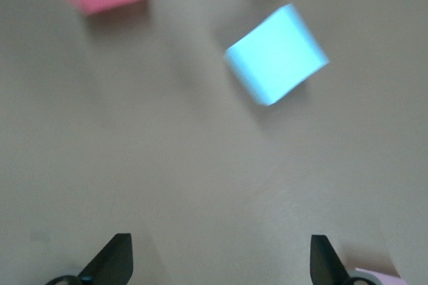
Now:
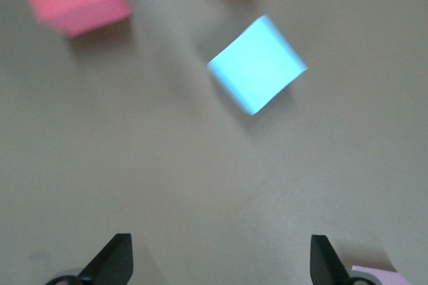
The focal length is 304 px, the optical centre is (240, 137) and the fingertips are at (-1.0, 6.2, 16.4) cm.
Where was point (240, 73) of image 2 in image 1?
[259, 61]
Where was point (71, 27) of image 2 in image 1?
[89, 4]
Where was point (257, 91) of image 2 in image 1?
[275, 82]
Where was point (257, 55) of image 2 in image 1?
[278, 44]
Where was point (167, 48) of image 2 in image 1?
[185, 32]
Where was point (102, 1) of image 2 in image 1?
out of view
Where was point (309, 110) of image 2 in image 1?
[325, 106]
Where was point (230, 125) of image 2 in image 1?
[243, 116]
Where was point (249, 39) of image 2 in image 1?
[271, 27]
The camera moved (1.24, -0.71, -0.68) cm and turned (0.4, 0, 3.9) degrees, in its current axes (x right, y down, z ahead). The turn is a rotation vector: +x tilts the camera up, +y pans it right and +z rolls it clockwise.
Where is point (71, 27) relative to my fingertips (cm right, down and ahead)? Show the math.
Match in image 1: (89, 4)
Lens distortion: small
With the camera's turn undone = (89, 4) rotated by (-0.4, 0, -3.9) degrees = (81, 17)
Disparity in x = 81 - 71 = 10 px
Pixels from centre = 81 - 240 = -159 px
Depth = (focal length * move right - pixels from centre * move ahead) / disparity = (304 * 1.24 - (-159) * (-0.68)) / 10 = (376.96 - 108.12) / 10 = 268.84 / 10 = 26.9 cm
Right of the camera: about -15.1 cm
Down from the camera: about -9.9 cm
Offset = (right, down, depth) - fingertips = (-15.1, -9.9, 26.9) - (-1.0, 6.2, 16.4) = (-14.1, -16.1, 10.5) cm
Would the fingertips close on that exact spot? no
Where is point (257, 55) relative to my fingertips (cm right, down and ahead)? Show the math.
Match in image 1: (278, 44)
Lens distortion: small
With the camera's turn undone = (278, 44) rotated by (-0.4, 0, -3.9) degrees = (272, 44)
Disparity in x = 272 - 257 = 15 px
Pixels from centre = 272 - 240 = 32 px
Depth = (focal length * move right - pixels from centre * move ahead) / disparity = (304 * 1.24 - 32 * (-0.68)) / 15 = (376.96 - (-21.76)) / 15 = 398.72 / 15 = 26.6 cm
Right of the camera = (x - centre x) * depth / focal length = (257 - 240) * 26.6 / 304 = 1.5 cm
Down from the camera = (y - centre y) * depth / focal length = (55 - 137) * 26.6 / 304 = -7.2 cm
Offset = (right, down, depth) - fingertips = (1.5, -7.2, 26.6) - (-1.0, 6.2, 16.4) = (2.5, -13.4, 10.2) cm
Would the fingertips close on that exact spot? no
